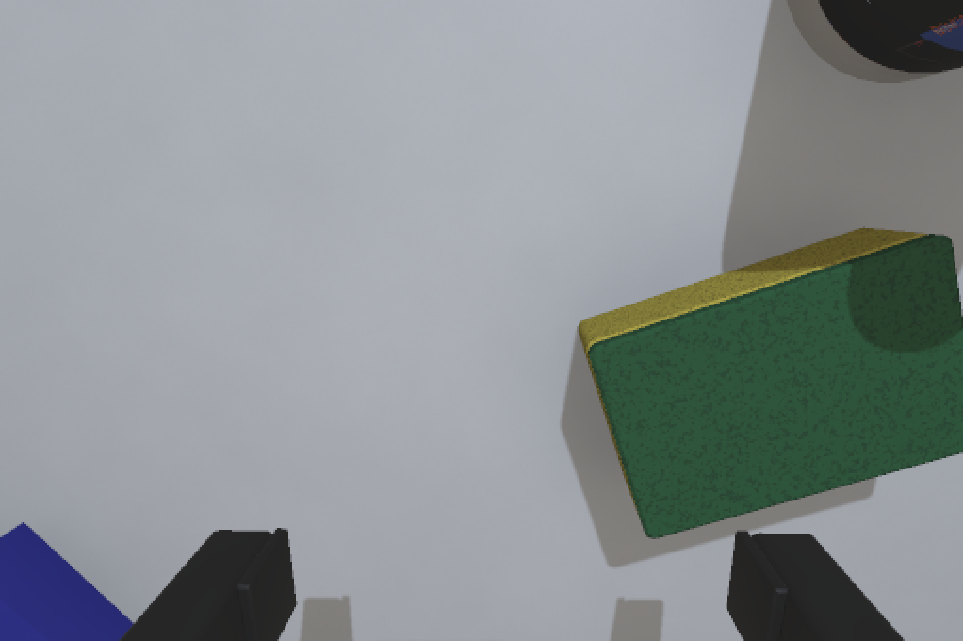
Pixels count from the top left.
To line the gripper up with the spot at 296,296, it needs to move 0.066 m to the left.
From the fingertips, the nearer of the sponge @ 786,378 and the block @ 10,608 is the sponge.
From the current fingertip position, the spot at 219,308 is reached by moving 0.090 m to the left, 0.039 m up and 0.080 m forward.
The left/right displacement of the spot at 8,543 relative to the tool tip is 0.168 m to the left.
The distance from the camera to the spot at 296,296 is 0.191 m.
